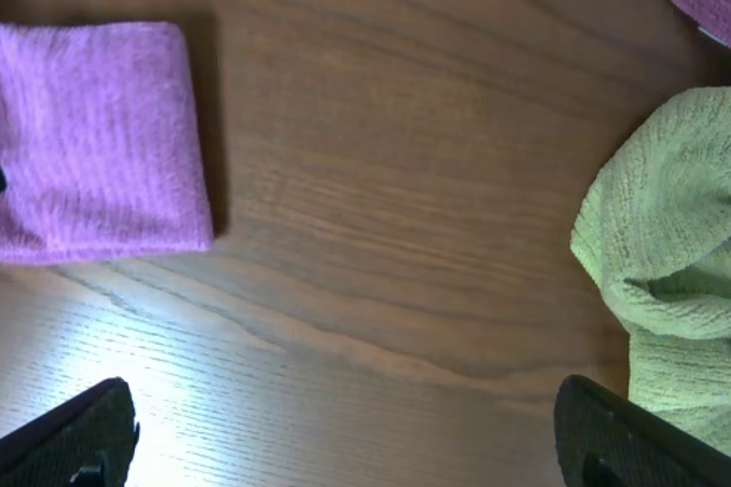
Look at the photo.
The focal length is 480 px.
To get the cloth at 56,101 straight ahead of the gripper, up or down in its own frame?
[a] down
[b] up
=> [b] up
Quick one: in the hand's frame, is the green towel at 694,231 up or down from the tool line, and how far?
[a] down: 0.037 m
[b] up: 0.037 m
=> [a] down: 0.037 m
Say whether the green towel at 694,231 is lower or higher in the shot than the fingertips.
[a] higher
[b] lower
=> [a] higher
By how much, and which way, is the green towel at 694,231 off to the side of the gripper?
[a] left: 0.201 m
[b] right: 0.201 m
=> [b] right: 0.201 m
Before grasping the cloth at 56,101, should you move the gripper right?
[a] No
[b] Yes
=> [a] No
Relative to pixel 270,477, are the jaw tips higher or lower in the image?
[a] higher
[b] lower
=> [a] higher
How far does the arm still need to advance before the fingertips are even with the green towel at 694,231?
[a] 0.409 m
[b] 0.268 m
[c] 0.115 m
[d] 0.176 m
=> [d] 0.176 m
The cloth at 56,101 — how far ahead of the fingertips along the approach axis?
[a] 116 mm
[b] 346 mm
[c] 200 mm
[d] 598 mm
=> [c] 200 mm
